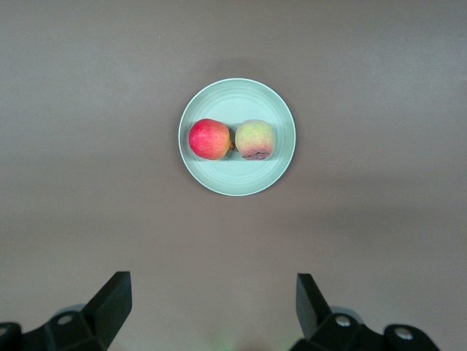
Which of the two, the red fruit at <209, 140> or the green plate at <230, 102>, is physically smaller?
red fruit
What camera-frame translation would place the green plate at <230, 102> exactly where the red fruit at <209, 140> is (left/right, up/down, forward/back)? (in m) Positive means right and down and forward.
[-0.036, 0.083, -0.058]
